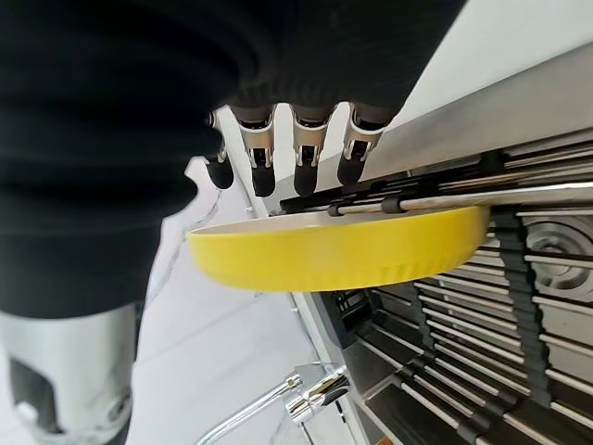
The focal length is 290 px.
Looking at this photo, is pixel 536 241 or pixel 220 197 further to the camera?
pixel 220 197

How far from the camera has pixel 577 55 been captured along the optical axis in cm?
9.1

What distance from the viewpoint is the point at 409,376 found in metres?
0.32

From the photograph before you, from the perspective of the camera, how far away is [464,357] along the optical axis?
11.08 inches

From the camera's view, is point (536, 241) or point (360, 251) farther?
point (536, 241)

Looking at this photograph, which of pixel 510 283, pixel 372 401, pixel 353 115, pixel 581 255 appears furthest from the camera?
pixel 372 401

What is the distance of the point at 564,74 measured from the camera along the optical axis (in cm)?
9.7

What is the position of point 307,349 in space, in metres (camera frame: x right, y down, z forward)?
(0.049, 0.222, 0.577)

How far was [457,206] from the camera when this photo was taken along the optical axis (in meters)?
0.15

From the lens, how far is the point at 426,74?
0.455 feet

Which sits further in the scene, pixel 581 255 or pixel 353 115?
pixel 581 255

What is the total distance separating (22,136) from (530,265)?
0.724ft

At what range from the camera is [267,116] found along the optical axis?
0.383 ft

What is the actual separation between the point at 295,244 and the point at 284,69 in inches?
3.00

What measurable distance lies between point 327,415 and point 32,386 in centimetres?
66.7

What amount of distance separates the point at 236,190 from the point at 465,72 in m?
0.41

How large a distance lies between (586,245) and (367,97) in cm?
14.1

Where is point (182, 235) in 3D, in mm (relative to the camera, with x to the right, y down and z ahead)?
(-164, -4, 478)

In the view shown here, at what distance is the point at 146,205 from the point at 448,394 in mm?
325

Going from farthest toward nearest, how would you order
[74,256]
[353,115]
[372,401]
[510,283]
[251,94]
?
[372,401], [510,283], [353,115], [251,94], [74,256]

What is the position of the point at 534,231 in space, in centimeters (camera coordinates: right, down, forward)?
(13.5, -0.3, 15.7)

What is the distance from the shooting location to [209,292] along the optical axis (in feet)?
1.65

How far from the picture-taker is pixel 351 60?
6.3cm
